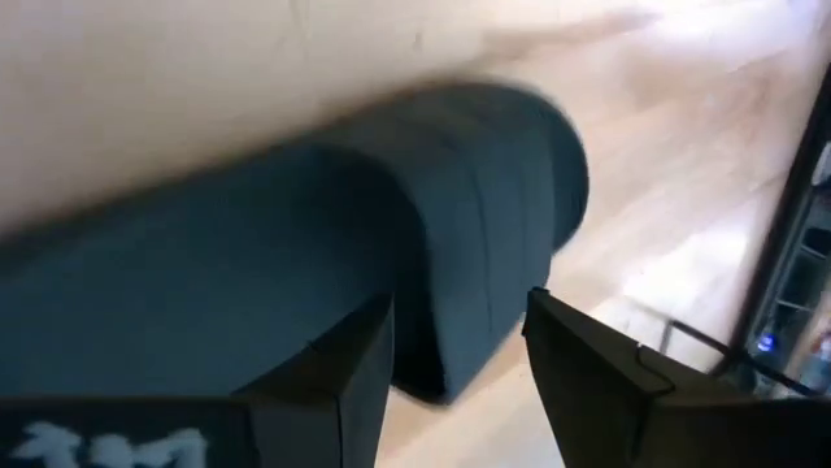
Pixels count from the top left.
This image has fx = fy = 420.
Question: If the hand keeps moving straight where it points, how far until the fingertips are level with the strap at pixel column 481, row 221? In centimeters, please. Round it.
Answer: 3 centimeters

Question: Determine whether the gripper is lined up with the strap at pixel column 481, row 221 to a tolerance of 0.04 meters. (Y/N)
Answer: Y

